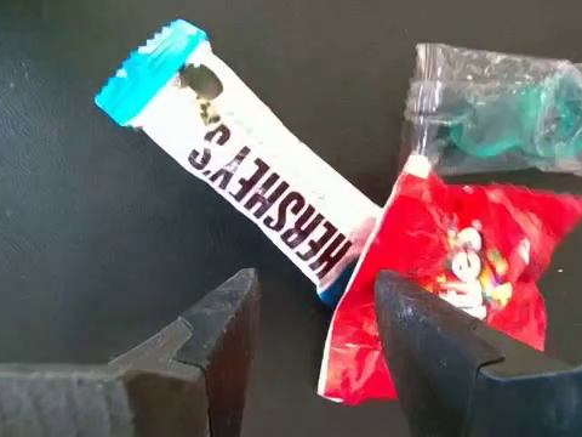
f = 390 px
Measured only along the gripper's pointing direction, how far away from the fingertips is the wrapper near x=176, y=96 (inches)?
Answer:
Depth-wise, along the approach, the wrapper near x=176, y=96 lies in front of the fingers by 0.5 inches.
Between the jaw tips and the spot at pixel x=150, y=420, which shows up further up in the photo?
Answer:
The jaw tips are further up in the photo.
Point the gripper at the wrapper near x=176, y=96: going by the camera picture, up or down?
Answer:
In this camera frame, the fingers aim at the wrapper near x=176, y=96 once they move up.
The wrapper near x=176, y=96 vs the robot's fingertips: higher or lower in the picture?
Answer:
In the picture, the wrapper near x=176, y=96 appears higher than the robot's fingertips.
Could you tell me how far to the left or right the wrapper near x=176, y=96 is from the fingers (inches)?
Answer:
The left-right offset of the wrapper near x=176, y=96 with respect to the end effector is 1.5 inches left.
